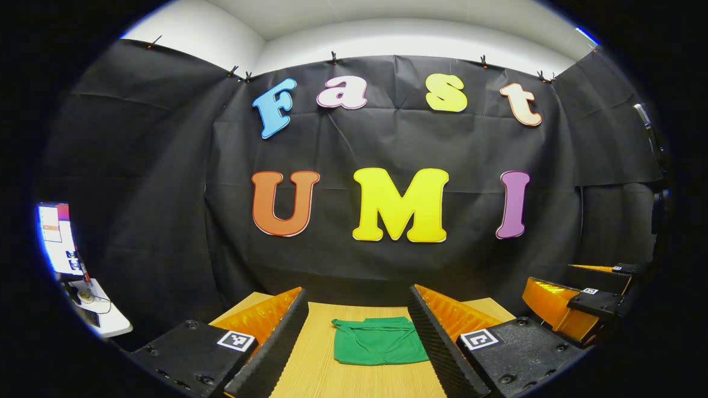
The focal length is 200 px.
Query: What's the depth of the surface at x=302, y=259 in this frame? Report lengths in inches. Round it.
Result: 25 inches
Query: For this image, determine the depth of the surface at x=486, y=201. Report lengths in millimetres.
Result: 556 millimetres
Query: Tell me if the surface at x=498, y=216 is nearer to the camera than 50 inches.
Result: Yep
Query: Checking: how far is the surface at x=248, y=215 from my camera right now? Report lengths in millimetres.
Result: 655 millimetres
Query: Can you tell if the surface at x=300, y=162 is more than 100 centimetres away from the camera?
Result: Nope
